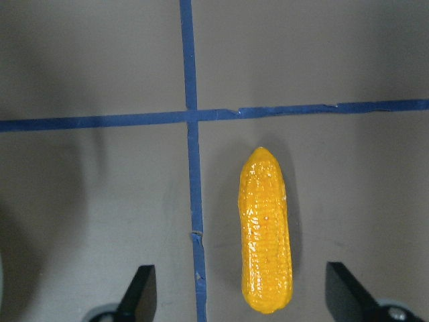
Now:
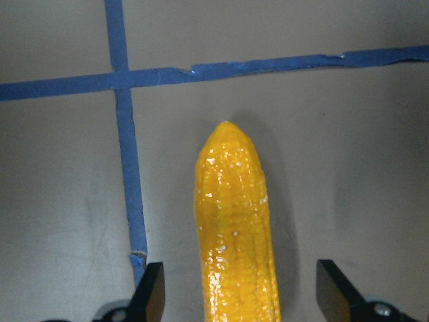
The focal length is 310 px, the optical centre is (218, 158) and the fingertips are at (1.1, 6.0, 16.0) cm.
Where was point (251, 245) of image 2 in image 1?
[275, 226]
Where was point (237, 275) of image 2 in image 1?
[266, 244]
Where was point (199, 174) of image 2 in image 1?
[243, 180]
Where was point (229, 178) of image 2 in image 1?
[263, 184]
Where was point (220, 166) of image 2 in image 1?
[258, 175]
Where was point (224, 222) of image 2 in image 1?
[259, 210]
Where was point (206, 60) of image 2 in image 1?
[248, 105]
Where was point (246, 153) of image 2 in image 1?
[274, 168]
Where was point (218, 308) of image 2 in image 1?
[253, 264]
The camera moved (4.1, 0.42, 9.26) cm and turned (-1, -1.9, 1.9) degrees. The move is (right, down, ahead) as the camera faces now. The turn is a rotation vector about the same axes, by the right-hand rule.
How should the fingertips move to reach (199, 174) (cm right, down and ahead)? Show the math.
Match in image 1: (243, 180)
Lens distortion: small
With the camera's turn undone = (243, 180) rotated by (1, 1.9, -1.9) degrees = (254, 174)
Parallax in x = 254 - 199 = 55 px
Pixels from centre = 254 - 218 = 36 px
Depth = (focal length * move right - pixels from centre * move ahead) / parallax = (310 * 4.1 - 36 * 9.26) / 55 = (1271 - 333.36) / 55 = 937.64 / 55 = 17.0 cm
Right of the camera = (x - centre x) * depth / focal length = (199 - 218) * 17.0 / 310 = -1.0 cm
Down from the camera = (y - centre y) * depth / focal length = (174 - 158) * 17.0 / 310 = 0.9 cm
Offset = (right, down, depth) - fingertips = (-1.0, 0.9, 17.0) - (1.1, 6.0, 16.0) = (-2.1, -5.1, 1.0) cm
Would closing now pinch that exact spot? no
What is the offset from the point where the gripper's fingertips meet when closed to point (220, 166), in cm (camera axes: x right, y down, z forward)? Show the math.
Match in image 1: (258, 175)
Lens distortion: small
With the camera's turn undone = (258, 175) rotated by (1, 1.9, -1.9) degrees = (269, 168)
Parallax in x = 269 - 220 = 49 px
Pixels from centre = 269 - 218 = 51 px
Depth = (focal length * move right - pixels from centre * move ahead) / parallax = (310 * 4.1 - 51 * 9.26) / 49 = (1271 - 472.26) / 49 = 798.74 / 49 = 16.3 cm
Right of the camera = (x - centre x) * depth / focal length = (220 - 218) * 16.3 / 310 = 0.1 cm
Down from the camera = (y - centre y) * depth / focal length = (166 - 158) * 16.3 / 310 = 0.4 cm
Offset = (right, down, depth) - fingertips = (0.1, 0.4, 16.3) - (1.1, 6.0, 16.0) = (-1.0, -5.6, 0.3) cm
Would closing now pinch that exact spot? no
